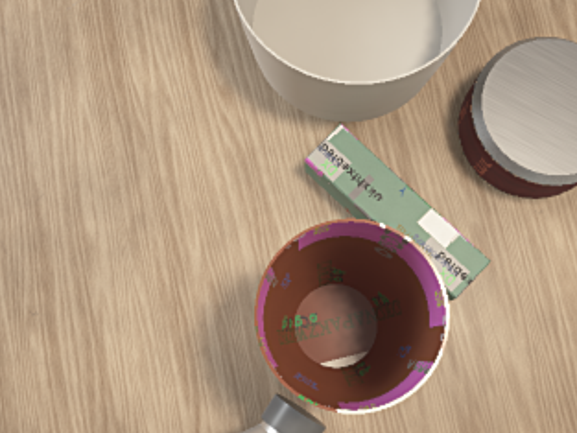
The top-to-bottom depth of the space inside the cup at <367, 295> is 98 mm.
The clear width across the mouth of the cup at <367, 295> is 71 mm.
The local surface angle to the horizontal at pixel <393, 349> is 79 deg.
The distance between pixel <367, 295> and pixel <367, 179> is 64 mm.
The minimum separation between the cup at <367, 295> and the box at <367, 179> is 22 mm.
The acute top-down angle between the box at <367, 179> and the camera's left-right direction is 44 deg.
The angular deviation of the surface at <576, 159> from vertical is 90 deg.
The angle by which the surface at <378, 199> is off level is 0 deg.
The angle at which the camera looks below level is 76 deg.
